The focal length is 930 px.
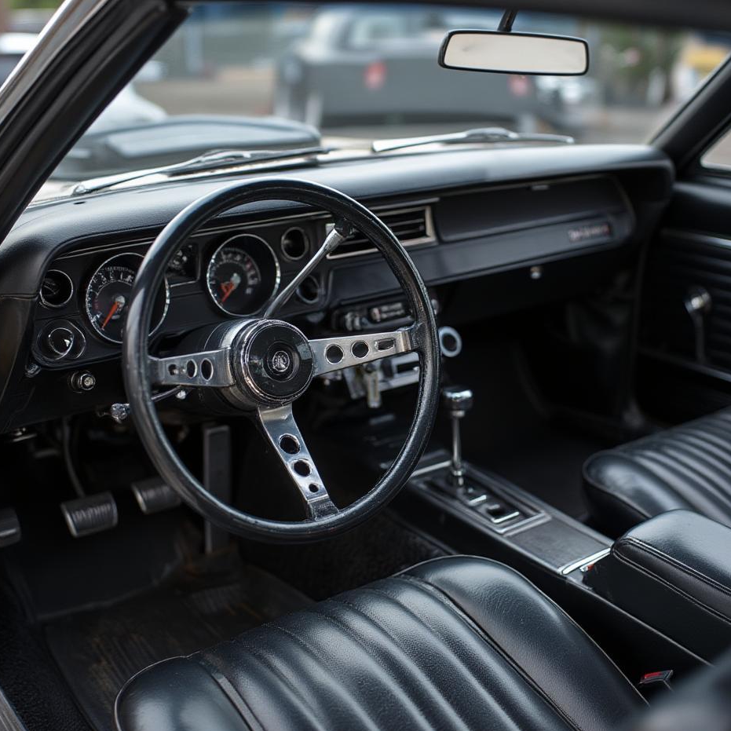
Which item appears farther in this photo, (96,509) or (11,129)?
(96,509)

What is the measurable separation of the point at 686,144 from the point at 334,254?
1.52 meters

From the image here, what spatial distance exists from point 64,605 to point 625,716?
176 centimetres

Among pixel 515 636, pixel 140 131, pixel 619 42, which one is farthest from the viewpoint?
pixel 619 42

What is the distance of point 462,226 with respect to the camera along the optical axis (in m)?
2.74

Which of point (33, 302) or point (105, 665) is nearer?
point (33, 302)

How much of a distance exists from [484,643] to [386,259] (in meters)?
0.76

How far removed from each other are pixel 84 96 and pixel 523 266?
5.86 feet

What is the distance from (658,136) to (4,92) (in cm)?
251

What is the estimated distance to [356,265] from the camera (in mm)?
2492

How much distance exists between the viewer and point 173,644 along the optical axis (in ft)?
8.70

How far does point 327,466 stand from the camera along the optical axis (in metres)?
2.88

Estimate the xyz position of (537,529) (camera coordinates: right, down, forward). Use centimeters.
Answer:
(45, 43, 244)

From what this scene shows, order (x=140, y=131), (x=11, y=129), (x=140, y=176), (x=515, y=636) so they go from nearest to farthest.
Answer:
(x=11, y=129), (x=515, y=636), (x=140, y=176), (x=140, y=131)

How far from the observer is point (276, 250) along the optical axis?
226cm

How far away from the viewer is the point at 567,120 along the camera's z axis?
30.4 feet

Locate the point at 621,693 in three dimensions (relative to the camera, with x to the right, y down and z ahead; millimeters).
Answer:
(447, 573, 1644)

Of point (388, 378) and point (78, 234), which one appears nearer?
point (78, 234)

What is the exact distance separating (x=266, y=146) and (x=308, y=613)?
1366mm

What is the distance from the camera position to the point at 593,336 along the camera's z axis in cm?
358

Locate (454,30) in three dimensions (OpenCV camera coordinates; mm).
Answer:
(192, -725, 2011)

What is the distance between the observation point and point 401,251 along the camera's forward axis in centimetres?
185

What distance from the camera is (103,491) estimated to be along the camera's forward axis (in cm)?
287
